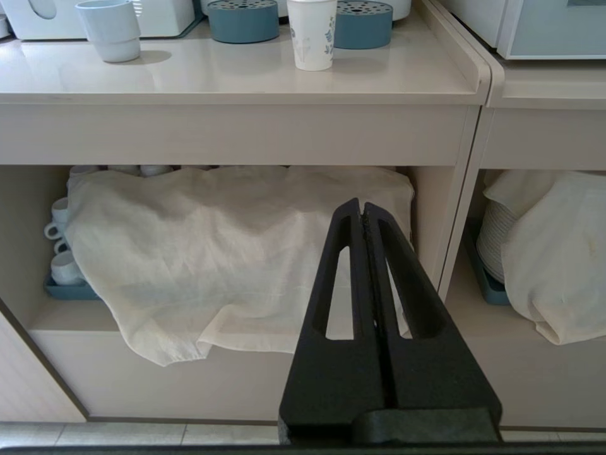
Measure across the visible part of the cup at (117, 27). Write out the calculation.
True span ≈ 7.2 cm
Edge pixels: (87, 36), (138, 22)
Span in the image = √((138 - 87)² + (36 - 22)²) = 53 px
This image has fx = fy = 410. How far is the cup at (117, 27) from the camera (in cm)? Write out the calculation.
Depth = focal length · true span / span in the image = 410 · 7.2 / 53 = 55.7 cm
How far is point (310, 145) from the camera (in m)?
0.552
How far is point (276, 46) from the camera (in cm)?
66.0
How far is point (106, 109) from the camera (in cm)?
52.3
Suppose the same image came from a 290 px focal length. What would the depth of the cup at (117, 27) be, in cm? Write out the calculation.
Depth = focal length · true span / span in the image = 290 · 7.2 / 53 = 39.4 cm
